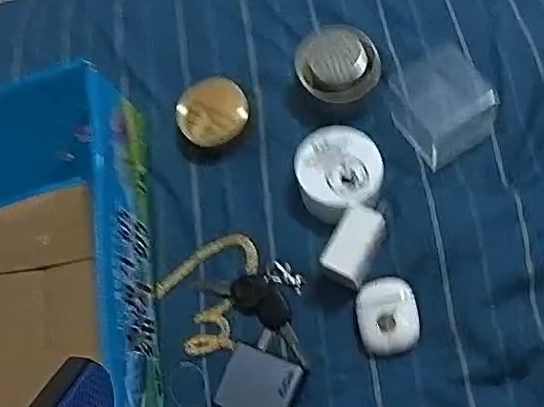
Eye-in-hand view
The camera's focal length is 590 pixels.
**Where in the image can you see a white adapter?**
[351, 247]

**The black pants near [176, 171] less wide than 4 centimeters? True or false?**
I can't tell, because I don't see any black pants.

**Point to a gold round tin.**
[211, 112]

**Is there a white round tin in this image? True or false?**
True.

